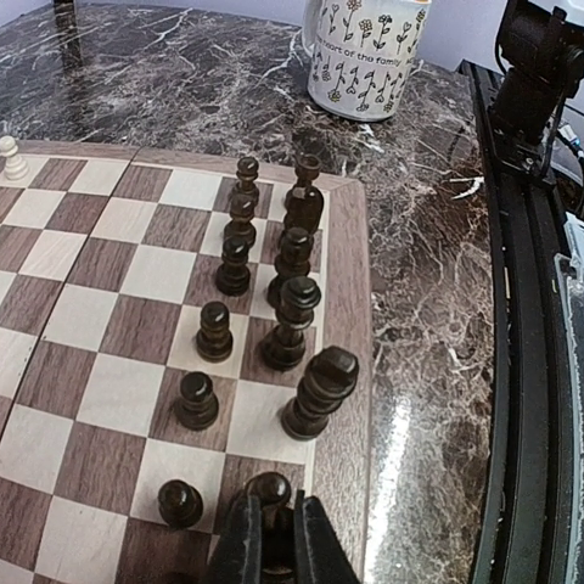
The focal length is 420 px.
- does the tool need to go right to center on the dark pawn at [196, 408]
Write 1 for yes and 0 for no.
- 0
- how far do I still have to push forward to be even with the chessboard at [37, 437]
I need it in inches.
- Around 1.6 in to go.
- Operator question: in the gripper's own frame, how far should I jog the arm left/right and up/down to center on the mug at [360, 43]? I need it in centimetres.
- You'd move 6.8 cm to the right and 15.2 cm up.
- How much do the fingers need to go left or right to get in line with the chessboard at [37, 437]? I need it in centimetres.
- 9.1 cm to the left, roughly.
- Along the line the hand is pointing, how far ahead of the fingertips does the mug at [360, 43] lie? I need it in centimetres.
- Still 27.3 cm.
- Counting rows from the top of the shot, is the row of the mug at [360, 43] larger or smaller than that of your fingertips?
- The row number is smaller for the mug at [360, 43].
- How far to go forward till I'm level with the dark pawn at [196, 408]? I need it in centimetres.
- Something like 4.6 cm.
